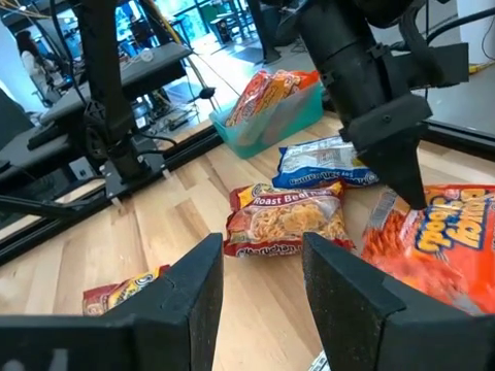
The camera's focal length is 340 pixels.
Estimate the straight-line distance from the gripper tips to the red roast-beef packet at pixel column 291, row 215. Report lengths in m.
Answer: 0.232 metres
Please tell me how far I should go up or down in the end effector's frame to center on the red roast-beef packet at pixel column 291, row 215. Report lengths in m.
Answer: 0.089 metres down
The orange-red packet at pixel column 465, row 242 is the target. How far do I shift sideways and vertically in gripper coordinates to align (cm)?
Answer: 16.1 centimetres to the right; 7.0 centimetres down
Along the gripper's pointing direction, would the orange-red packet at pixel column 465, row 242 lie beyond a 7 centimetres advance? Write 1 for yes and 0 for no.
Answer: 1
